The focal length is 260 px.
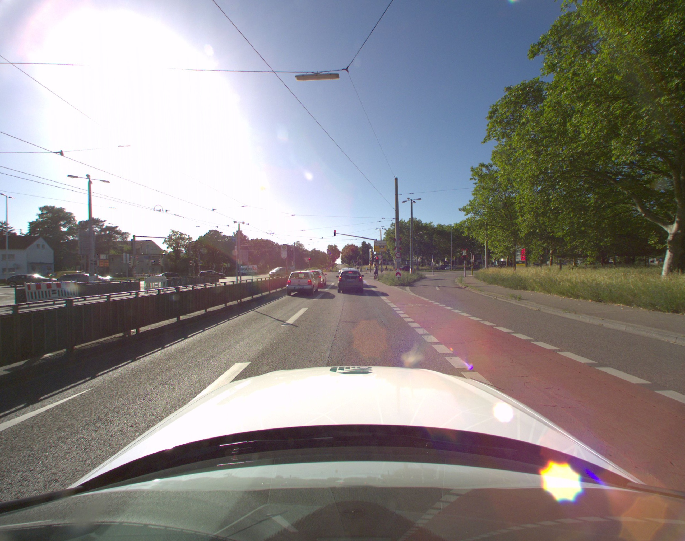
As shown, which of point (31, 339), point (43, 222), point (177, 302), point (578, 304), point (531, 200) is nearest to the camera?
point (31, 339)

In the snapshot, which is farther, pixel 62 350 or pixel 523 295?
pixel 523 295

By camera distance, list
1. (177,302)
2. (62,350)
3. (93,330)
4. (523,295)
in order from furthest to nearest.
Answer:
(523,295) → (177,302) → (93,330) → (62,350)

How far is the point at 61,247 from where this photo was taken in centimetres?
6672

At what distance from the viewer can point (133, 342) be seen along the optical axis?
548cm

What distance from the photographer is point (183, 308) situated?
7659 mm

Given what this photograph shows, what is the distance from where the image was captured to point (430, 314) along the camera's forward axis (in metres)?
8.39

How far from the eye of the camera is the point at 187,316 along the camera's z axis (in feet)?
26.3

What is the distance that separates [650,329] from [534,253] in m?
30.3

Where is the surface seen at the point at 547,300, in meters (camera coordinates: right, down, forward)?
(8.33, 1.30, 10.68)

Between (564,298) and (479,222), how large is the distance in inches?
789

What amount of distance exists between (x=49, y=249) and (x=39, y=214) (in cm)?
1614

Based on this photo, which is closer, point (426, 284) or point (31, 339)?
point (31, 339)

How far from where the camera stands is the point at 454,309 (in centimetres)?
945

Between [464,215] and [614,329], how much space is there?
28058 mm

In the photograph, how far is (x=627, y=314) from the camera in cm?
741

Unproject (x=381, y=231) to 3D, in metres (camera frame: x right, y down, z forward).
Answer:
(9.79, -10.84, 74.13)

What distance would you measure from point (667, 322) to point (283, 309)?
10926 millimetres

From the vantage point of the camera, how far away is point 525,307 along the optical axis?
9828mm

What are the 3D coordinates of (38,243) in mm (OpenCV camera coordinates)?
(-66677, -5519, 55279)

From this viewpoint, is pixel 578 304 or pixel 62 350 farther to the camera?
pixel 578 304

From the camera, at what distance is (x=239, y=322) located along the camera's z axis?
7548 mm

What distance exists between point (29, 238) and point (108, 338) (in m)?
80.5
